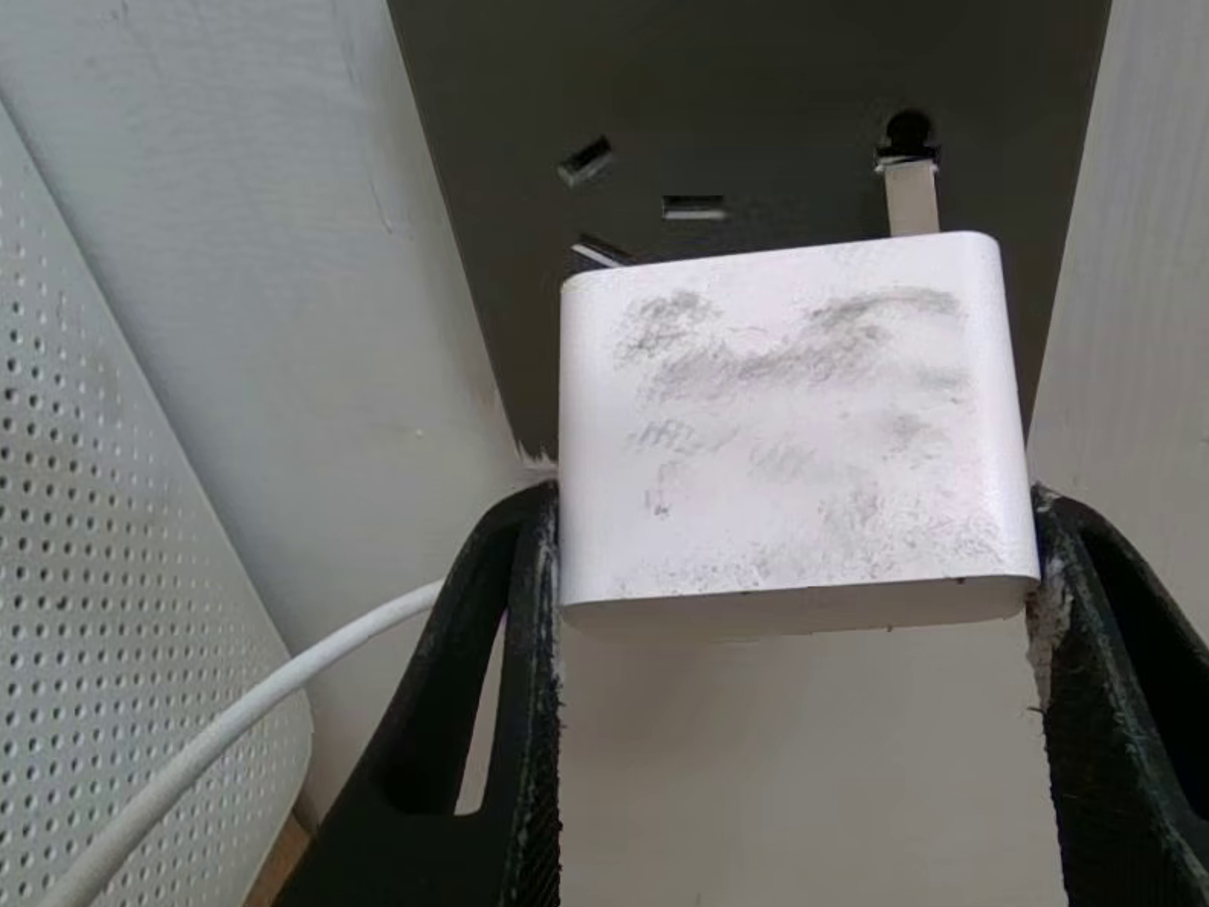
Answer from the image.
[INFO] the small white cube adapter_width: 5.7 centimeters
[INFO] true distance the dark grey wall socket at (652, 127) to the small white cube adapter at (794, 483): 5.6 centimeters
